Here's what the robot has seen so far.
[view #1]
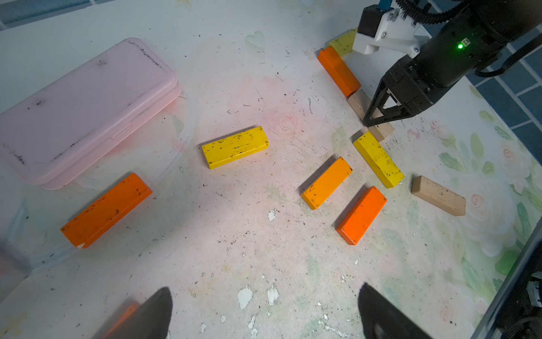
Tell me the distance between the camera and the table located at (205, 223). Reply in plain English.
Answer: The photo places the table located at (205, 223) at a depth of 24.2 centimeters.
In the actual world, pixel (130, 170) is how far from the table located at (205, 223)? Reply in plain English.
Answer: The straight-line distance between pixel (130, 170) and the table located at (205, 223) is 11.3 centimeters.
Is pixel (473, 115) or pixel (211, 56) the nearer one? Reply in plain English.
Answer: Of pixel (473, 115) and pixel (211, 56), nearest the camera position is pixel (211, 56).
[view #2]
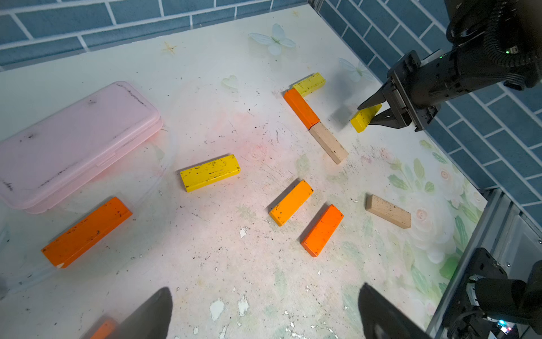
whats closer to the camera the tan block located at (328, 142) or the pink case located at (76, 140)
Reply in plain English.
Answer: Of the tan block located at (328, 142) and the pink case located at (76, 140), the camera is closer to the pink case.
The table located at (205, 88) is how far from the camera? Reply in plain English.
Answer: Along the camera's viewing axis, the table located at (205, 88) is 36.3 centimeters out.
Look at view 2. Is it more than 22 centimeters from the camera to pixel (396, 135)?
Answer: yes
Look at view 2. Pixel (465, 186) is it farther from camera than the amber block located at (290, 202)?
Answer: yes
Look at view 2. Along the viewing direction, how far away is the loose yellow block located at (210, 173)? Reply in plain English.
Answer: The loose yellow block located at (210, 173) lies at roughly 29.7 centimeters from the camera.
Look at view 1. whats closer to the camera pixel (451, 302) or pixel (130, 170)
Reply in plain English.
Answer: When pixel (451, 302) and pixel (130, 170) are compared by distance to the camera, the closer is pixel (130, 170).
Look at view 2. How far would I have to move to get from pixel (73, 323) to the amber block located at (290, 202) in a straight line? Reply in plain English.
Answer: A string stretched from pixel (73, 323) to the amber block located at (290, 202) would measure 30.0 centimeters.
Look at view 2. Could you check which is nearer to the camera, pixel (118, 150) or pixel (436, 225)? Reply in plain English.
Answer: Measured from the camera, the closer of pixel (118, 150) and pixel (436, 225) is pixel (118, 150).
